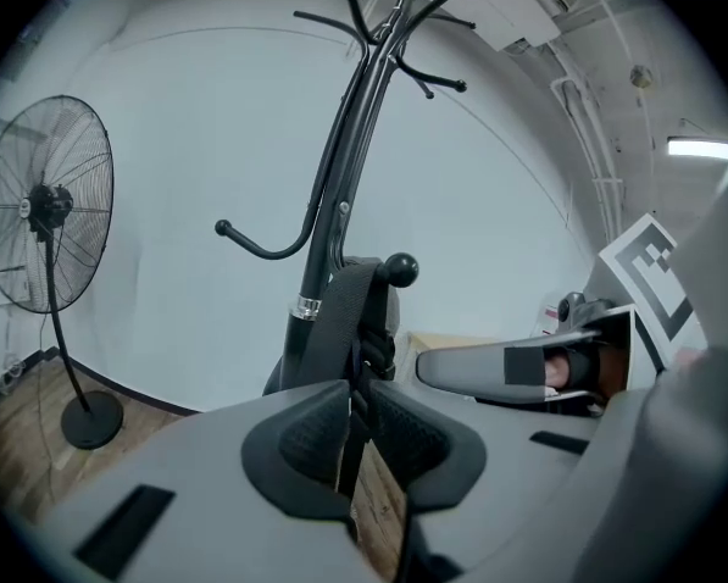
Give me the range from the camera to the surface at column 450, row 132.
83.5 cm
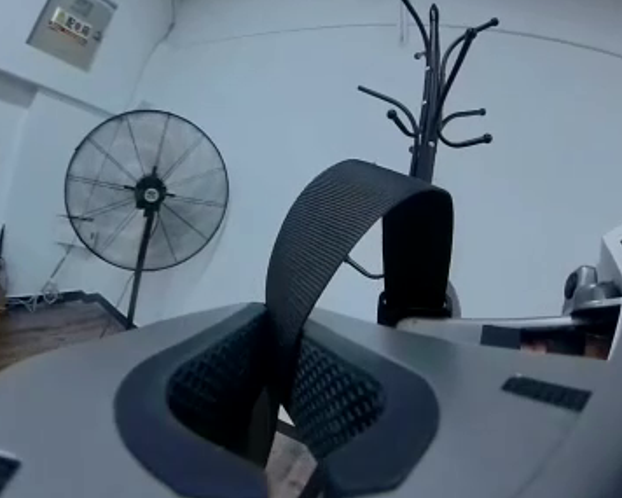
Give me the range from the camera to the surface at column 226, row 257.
146.2 cm
